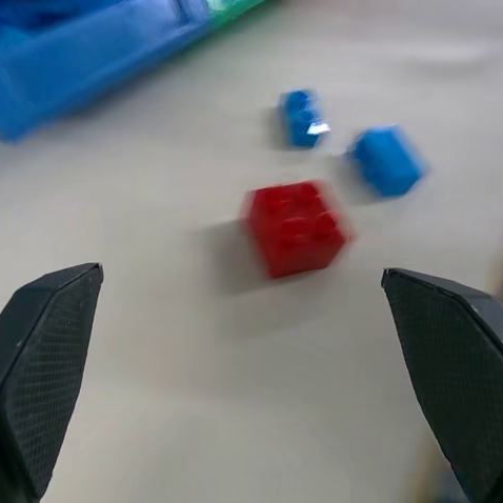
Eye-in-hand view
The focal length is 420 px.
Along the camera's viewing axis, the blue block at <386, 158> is 19.7 cm out.
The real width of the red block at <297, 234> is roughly 3.3 cm.
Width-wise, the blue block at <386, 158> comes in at 2.9 cm.
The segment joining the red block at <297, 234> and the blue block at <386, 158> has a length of 7.6 cm.
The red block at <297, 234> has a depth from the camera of 15.7 cm.
